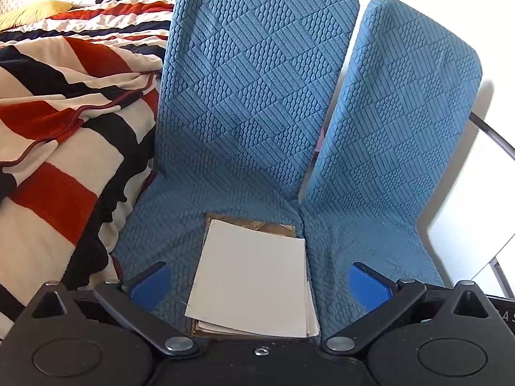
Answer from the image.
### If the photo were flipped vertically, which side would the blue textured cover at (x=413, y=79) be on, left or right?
right

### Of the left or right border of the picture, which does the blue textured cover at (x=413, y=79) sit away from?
left

